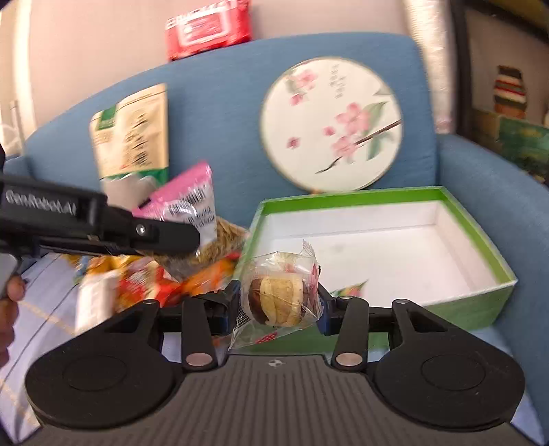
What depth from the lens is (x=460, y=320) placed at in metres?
0.18

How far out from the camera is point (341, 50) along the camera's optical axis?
33.2cm

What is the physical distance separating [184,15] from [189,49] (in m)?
0.08

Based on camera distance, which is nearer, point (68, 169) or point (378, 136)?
point (378, 136)

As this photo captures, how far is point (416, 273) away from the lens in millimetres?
292

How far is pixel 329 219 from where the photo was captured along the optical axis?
0.38 meters

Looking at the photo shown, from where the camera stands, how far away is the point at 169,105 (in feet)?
1.29

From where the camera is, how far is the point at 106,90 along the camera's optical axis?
1.364 ft

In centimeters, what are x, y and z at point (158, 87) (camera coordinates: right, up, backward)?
(-19.9, 22.9, -35.0)

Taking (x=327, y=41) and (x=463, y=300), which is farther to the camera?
(x=327, y=41)

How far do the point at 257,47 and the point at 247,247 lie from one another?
1.081 feet

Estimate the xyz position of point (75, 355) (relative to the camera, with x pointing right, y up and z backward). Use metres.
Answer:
(-0.053, -0.035, -0.045)

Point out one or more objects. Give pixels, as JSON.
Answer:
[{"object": "green box", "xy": [498, 274]}, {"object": "clear-wrapped round pastry", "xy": [280, 297]}]

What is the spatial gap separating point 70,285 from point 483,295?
0.59 meters

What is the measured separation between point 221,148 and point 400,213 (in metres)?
0.30

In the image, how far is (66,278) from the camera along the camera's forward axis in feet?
1.21

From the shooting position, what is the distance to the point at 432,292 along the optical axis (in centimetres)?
26.0

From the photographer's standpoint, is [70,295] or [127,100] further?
[127,100]
